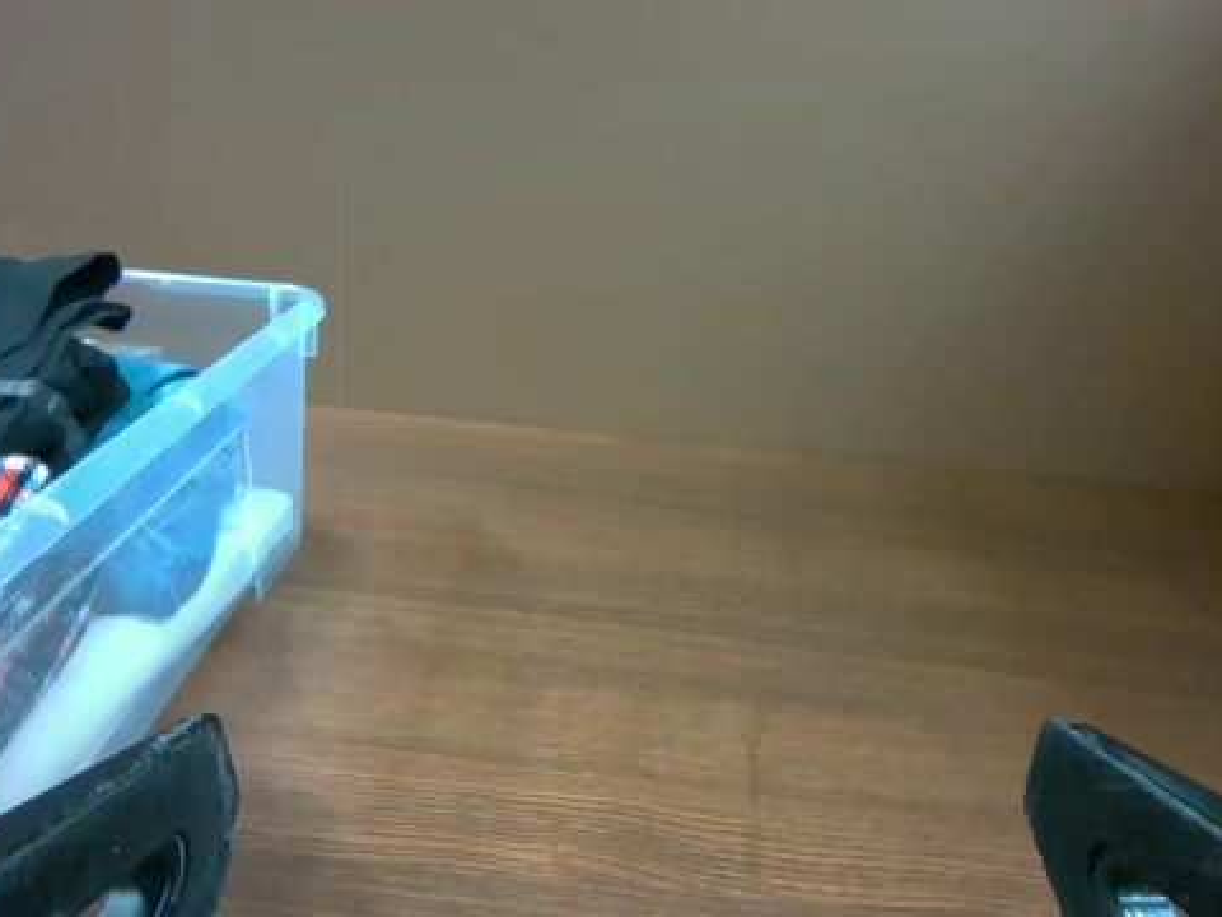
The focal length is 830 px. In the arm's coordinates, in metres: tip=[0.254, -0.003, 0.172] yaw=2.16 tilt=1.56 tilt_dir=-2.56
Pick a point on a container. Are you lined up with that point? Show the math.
Container: at (16, 666)
Going straight down, the gripper lands: below the image
Gap right in the image: about -0.177 m
Gap up in the image: about 0.120 m
Image right, in the arm's axes = (cos(yaw), sin(yaw)) = (cos(2.16), sin(2.16)) = (-0.556, 0.831)
Image up, in the arm's axes = (-sin(yaw), cos(yaw)) = (-0.831, -0.556)
Move = gap right * image right + gap up * image up = -0.177 * (-0.556, 0.831) + 0.120 * (-0.831, -0.556) = (-0.001, -0.214) m
New position = tip + move = (0.254, -0.003) + (-0.001, -0.214) = (0.253, -0.217) m
Length of the move = sqrt((-0.001)^2 + (-0.214)^2) = 0.214 m
Lined up (within 0.02 m)? 0.214 >= 0.02, so no
